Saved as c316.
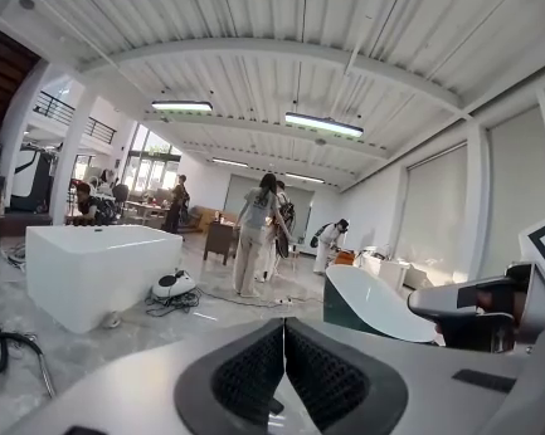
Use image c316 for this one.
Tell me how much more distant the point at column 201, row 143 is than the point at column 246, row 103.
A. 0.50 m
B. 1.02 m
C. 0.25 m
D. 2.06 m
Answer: D.
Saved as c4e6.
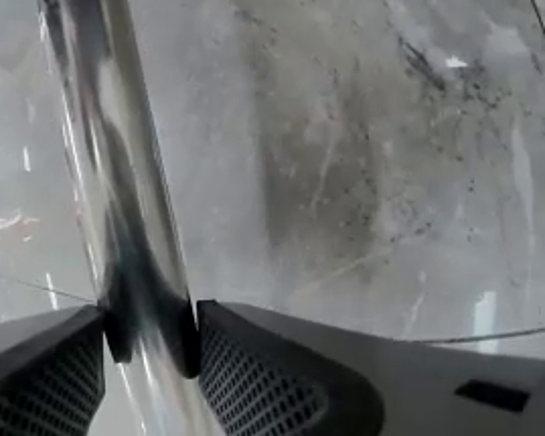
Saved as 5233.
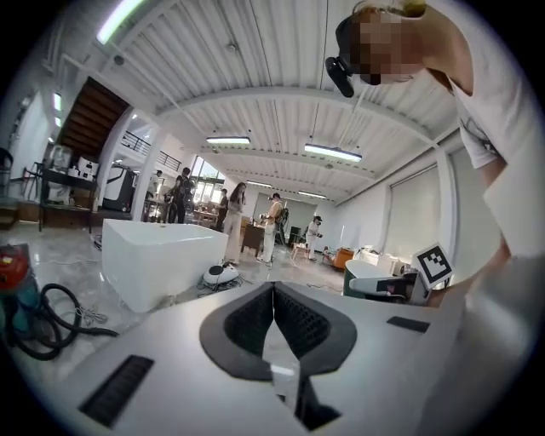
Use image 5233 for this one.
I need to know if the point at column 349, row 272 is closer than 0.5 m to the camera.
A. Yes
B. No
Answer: B.
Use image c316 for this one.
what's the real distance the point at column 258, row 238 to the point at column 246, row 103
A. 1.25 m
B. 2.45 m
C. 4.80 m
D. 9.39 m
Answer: B.
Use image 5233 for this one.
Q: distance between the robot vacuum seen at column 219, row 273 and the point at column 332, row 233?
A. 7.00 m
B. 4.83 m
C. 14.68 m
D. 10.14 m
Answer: B.
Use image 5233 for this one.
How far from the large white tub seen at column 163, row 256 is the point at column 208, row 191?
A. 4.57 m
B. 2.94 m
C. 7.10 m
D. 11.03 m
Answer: A.
